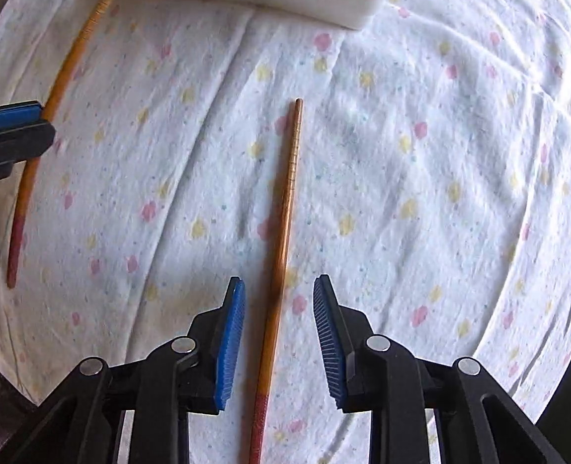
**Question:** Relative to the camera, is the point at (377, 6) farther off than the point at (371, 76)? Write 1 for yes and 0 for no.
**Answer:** 0

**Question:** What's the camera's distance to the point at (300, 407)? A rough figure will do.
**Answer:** 145 millimetres

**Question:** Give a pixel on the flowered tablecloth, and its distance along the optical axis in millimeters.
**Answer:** (450, 133), 133 millimetres

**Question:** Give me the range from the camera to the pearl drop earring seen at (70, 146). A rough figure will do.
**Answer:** I can't spot any pearl drop earring.

